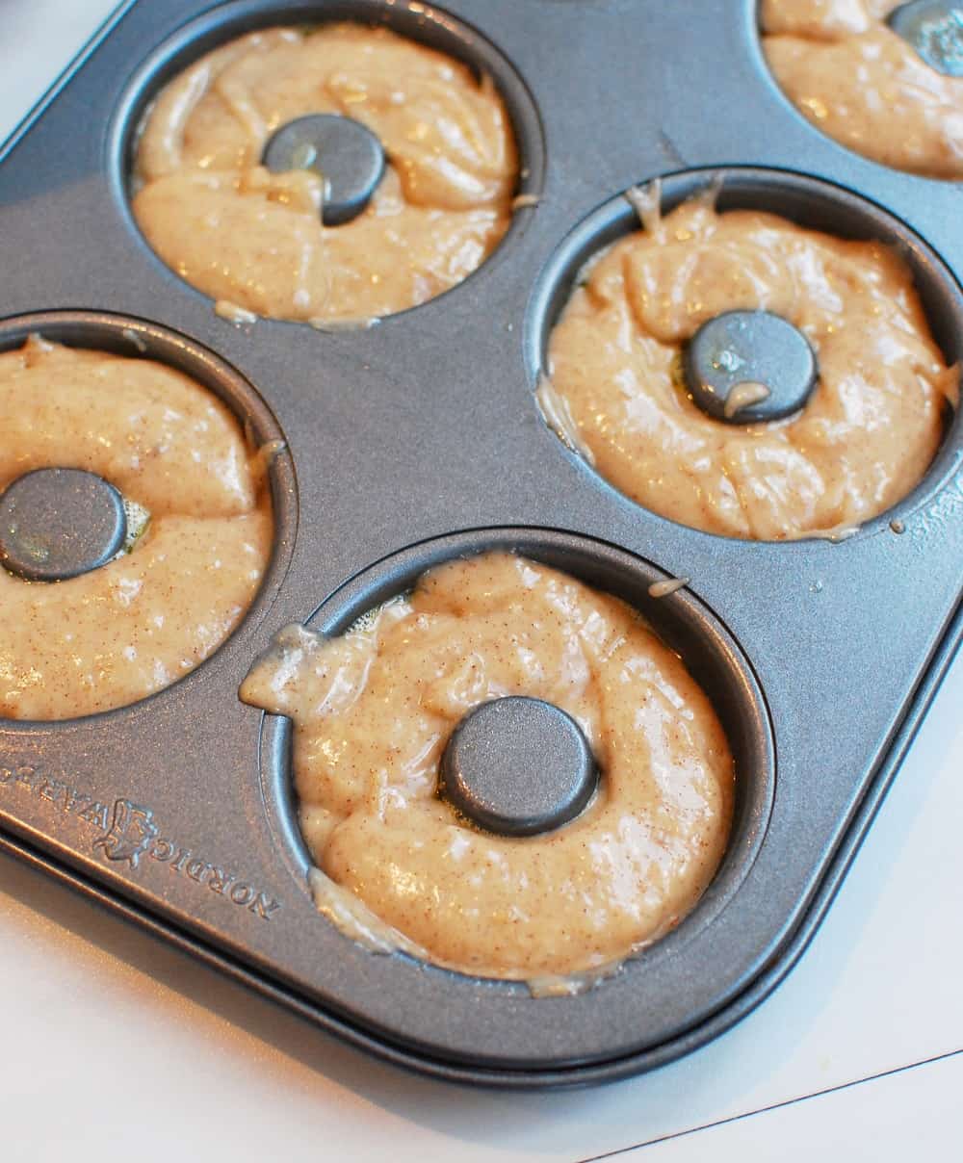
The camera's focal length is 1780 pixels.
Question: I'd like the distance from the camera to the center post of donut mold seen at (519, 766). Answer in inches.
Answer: 11.6

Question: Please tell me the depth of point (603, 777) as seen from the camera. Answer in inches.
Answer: 11.9

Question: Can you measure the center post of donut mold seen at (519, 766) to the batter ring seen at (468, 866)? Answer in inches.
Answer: 0.7

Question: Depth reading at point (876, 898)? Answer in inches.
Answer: 11.9

